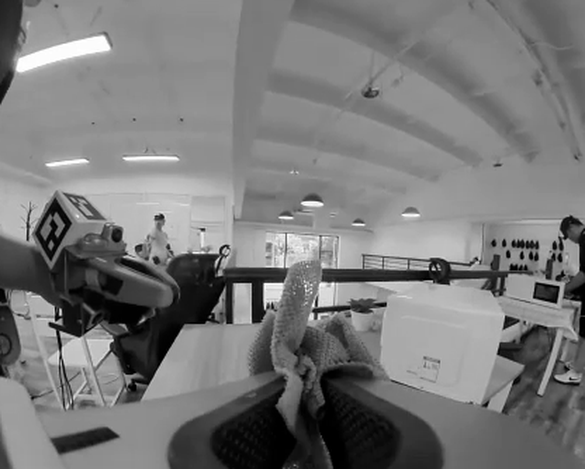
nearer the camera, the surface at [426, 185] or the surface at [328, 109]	The surface at [328, 109]
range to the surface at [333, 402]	0.07 m
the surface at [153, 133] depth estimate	4.39 m
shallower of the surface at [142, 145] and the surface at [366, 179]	The surface at [142, 145]
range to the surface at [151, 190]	5.03 m
